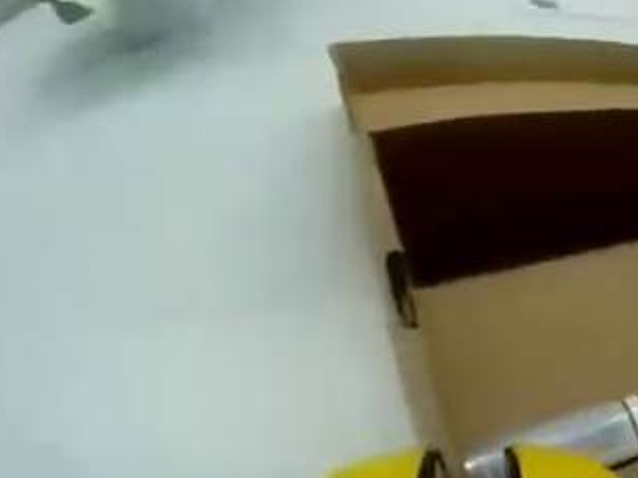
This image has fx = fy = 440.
Q1. Figure out whether the brown cardboard shoe box seen at (560,321) or the silver tube seen at (591,431) is nearer the camera.
A1. the silver tube

Q2. What's the camera's distance to point (256,433)? Roughly is fine. Spell it out.
A2. twenty centimetres

Q3. Now determine: point (431,34) or point (443,188), which is farther from the camera?
A3. point (431,34)

Q4. Depth reading at point (476,402)? Roughly is fine. Spell it out.
A4. eighteen centimetres

Q5. Which is nearer in depth, point (260,468) or point (397,283)?
A5. point (397,283)

Q6. Kindly provide the distance between the silver tube seen at (591,431) and point (397,283). Roughly is fine. Spell it out.
A6. ten centimetres

